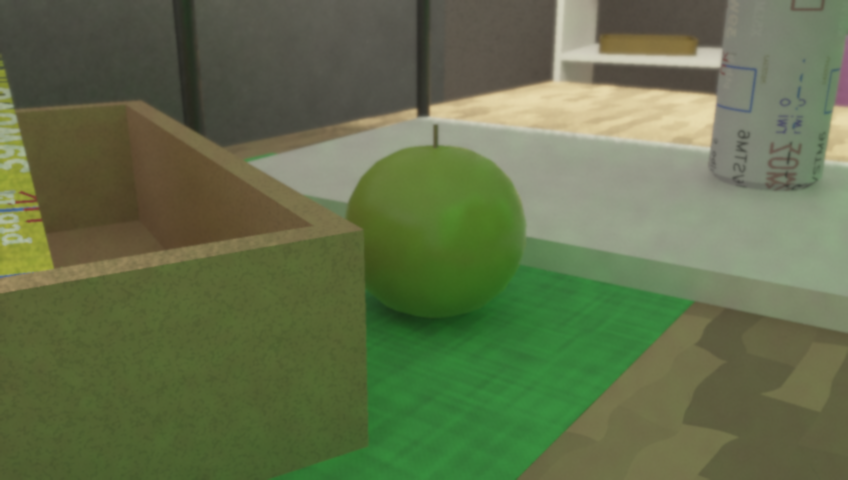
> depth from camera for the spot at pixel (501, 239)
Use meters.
0.321 meters
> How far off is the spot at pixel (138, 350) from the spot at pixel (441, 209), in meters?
0.141 meters
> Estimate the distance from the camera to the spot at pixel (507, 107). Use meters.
0.936 meters
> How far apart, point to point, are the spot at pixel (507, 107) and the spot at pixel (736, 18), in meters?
0.457 meters
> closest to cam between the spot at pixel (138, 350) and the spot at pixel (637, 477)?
The spot at pixel (138, 350)
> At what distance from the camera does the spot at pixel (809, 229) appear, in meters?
0.425 meters
